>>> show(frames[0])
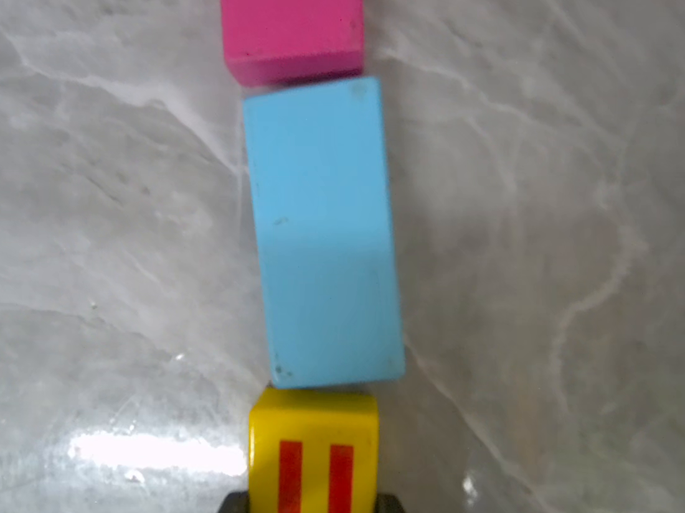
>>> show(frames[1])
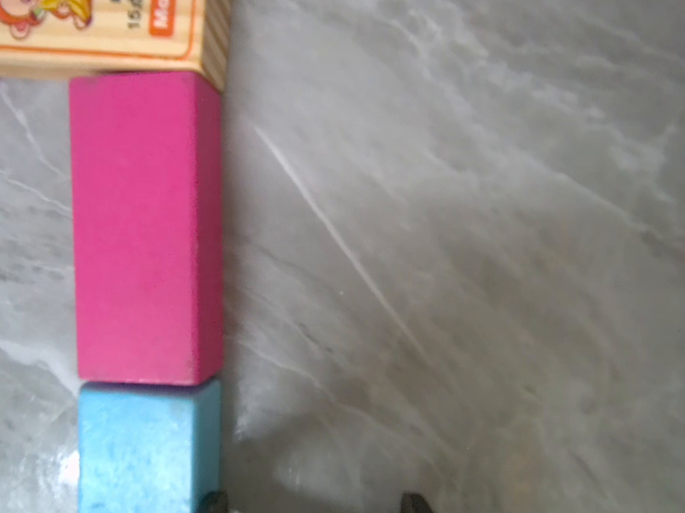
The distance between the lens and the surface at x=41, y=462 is 10.3 centimeters.
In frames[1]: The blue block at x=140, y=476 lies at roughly 8.6 centimeters from the camera.
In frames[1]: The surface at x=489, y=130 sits 9.5 centimeters from the camera.
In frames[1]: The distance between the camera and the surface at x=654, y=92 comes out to 9.3 centimeters.
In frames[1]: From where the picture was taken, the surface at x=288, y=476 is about 9.9 centimeters away.
